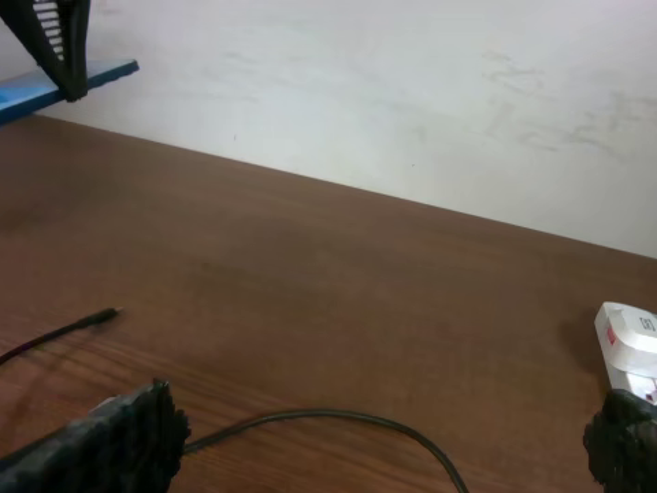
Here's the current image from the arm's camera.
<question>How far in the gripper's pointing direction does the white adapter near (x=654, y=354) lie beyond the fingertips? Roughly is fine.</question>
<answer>Around 196 millimeters.</answer>
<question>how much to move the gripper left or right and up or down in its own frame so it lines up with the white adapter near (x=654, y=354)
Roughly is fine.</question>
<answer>Right 197 millimeters and down 140 millimeters.</answer>
